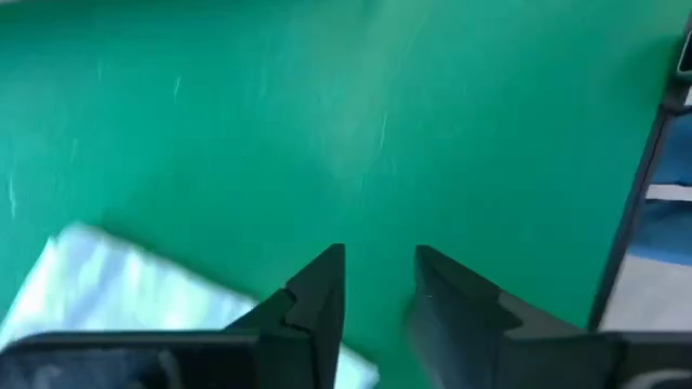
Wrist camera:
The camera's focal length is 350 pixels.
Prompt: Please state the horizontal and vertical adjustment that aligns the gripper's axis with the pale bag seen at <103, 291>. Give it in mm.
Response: 193 to the left, 97 down

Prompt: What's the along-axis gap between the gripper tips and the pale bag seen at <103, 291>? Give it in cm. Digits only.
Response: 12.1

